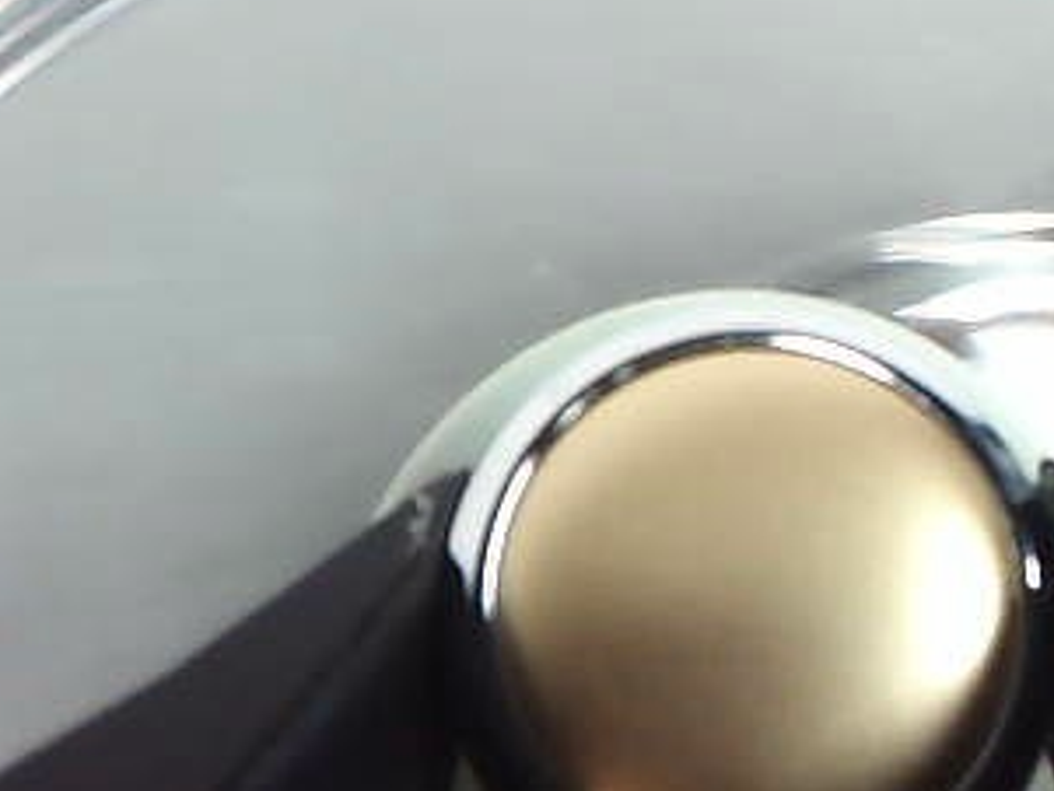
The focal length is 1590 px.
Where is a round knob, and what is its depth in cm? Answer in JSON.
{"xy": [761, 565], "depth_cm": 10.7}
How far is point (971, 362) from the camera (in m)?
0.259
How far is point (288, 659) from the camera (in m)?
0.097
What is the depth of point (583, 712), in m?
0.103
